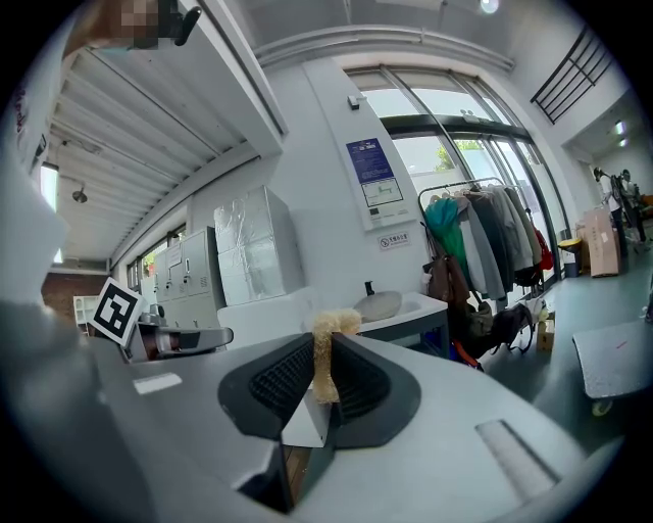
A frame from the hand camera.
Is distance camera to the beige scrub sponge at pixel 328,351 smaller than 1.8 inches? (Y/N)
N
Say whether the spot at 420,229 is located less than 20 inches from the camera that shot this. (Y/N)
N
What's the range from the camera to the spot at 228,282?
Roughly 34.4 inches.
What's the spatial distance between the spot at 195,265 and the spot at 420,229?
~68.4 inches
